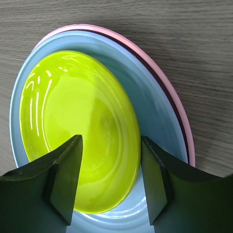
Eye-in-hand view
Please report the distance between the lens and the spot at pixel (171, 27). A rough figure will do. Tell me briefly.
Close to 13 centimetres.
Find the depth of the lime green plate near (78, 121). A rough figure will do. Tell me briefly.
Somewhere near 17 centimetres.
Need depth of the spot at pixel (192, 220) from the camera. A rough figure will do. Tell me briefly.
Around 6 centimetres.
